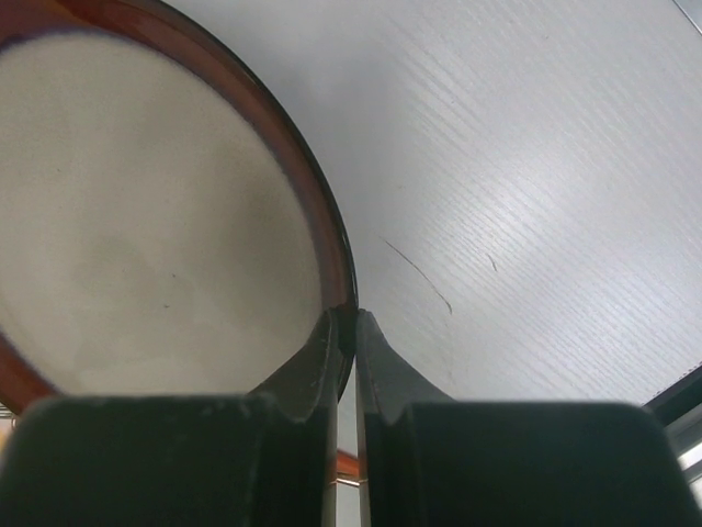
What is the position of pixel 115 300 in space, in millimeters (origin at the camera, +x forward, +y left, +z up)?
(186, 103, -13)

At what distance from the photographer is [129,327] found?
0.190 m

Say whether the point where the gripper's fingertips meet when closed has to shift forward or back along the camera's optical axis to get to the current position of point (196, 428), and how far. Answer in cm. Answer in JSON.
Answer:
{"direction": "back", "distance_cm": 11.7}

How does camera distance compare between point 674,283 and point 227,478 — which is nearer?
point 227,478

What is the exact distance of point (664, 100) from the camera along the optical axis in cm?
16.2

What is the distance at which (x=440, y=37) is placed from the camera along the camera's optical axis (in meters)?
0.158

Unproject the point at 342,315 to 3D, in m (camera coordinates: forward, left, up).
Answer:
(0.143, 0.003, -0.015)

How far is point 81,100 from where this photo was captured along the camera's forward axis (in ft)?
0.510

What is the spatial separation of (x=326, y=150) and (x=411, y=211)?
1.72 inches

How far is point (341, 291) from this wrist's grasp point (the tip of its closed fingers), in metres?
0.011

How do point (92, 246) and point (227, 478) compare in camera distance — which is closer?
point (227, 478)

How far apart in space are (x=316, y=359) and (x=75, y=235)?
0.135m

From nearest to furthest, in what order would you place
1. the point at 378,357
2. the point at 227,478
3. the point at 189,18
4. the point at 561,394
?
the point at 227,478 → the point at 378,357 → the point at 189,18 → the point at 561,394

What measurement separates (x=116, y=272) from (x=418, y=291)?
131 mm

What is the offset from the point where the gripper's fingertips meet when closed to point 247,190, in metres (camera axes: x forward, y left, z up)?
(0.005, 0.037, 0.046)

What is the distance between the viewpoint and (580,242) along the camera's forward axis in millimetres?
183

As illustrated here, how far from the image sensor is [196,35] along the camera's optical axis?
0.145 m

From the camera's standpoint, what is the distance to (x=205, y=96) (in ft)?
0.483

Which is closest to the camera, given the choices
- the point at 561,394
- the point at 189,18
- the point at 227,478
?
the point at 227,478

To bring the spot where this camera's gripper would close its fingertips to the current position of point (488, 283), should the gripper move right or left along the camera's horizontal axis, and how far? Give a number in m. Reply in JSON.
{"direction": "right", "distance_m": 0.063}

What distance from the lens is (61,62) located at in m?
0.152

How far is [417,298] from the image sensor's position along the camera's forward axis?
19.7 cm

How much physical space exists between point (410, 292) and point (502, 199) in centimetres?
5.7

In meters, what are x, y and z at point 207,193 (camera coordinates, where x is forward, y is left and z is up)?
(0.159, 0.054, 0.028)

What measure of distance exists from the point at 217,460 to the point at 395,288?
0.548 feet

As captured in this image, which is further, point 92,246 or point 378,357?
point 92,246

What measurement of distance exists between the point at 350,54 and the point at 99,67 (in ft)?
0.297
